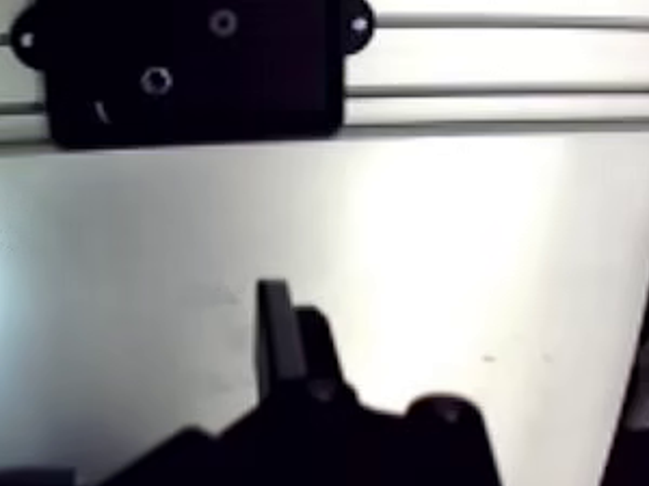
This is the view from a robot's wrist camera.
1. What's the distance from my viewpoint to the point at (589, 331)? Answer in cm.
Approx. 67.2 cm
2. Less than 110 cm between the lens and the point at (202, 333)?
Yep
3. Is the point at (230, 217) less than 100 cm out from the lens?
Yep
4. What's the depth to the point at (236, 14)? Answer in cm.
Approx. 53.0 cm
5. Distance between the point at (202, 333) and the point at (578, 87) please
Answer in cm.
Approx. 33.9 cm
